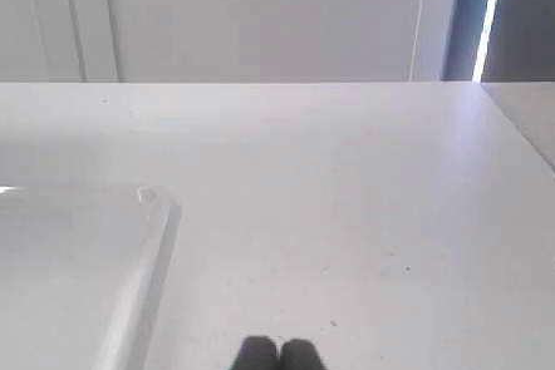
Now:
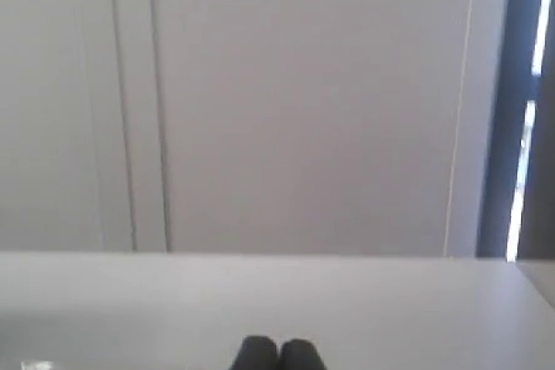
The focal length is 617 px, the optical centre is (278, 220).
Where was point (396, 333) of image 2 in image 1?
[357, 152]
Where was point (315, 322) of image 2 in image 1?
[274, 144]
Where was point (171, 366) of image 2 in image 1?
[124, 188]
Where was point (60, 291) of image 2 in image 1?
[0, 116]
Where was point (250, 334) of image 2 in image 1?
[206, 156]
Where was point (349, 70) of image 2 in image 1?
out of view
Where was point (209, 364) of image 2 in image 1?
[163, 185]
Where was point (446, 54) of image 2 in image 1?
out of view
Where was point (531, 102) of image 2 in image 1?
out of view
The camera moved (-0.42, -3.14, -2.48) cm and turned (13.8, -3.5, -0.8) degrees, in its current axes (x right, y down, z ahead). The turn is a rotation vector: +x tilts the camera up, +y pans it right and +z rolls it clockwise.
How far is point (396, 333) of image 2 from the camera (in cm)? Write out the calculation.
In image 1: (357, 152)
Lens distortion: small
With the camera's turn undone = (357, 152) rotated by (-13.8, 3.5, 0.8) degrees = (396, 303)
Shift in y = 303 - 333 = -30 px
Pixels from centre = 303 - 220 = 83 px
Depth = (focal length * move down - pixels from centre * move ahead) / shift = (617 * (-3.14) - 83 * (-2.48)) / (-30) = (-1937.38 - (-205.84)) / (-30) = -1731.54 / (-30) = 57.7 cm
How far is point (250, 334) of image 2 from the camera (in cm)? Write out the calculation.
In image 1: (206, 156)
Lens distortion: small
With the camera's turn undone = (206, 156) rotated by (-13.8, 3.5, 0.8) degrees = (244, 305)
Shift in y = 305 - 334 = -29 px
Pixels from centre = 305 - 220 = 85 px
Depth = (focal length * move down - pixels from centre * move ahead) / shift = (617 * (-3.14) - 85 * (-2.48)) / (-29) = (-1937.38 - (-210.8)) / (-29) = -1726.58 / (-29) = 59.5 cm
